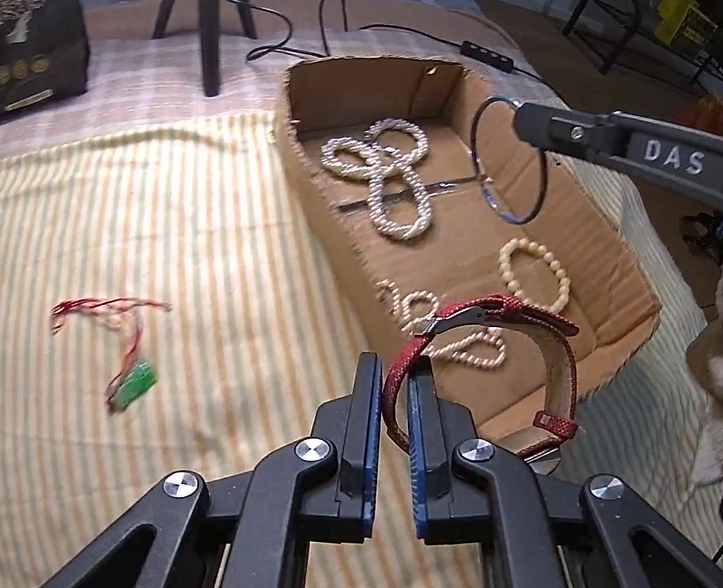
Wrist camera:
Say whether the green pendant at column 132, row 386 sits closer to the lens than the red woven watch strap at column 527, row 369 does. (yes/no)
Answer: Yes.
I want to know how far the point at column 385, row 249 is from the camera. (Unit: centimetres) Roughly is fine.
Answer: ~27 cm.
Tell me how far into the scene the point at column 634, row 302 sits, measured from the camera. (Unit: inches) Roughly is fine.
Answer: ~9 in.
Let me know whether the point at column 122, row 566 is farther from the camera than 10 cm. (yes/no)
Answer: No.
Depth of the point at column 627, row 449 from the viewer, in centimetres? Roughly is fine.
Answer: ~24 cm.
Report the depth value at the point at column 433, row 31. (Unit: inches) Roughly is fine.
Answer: ~18 in.
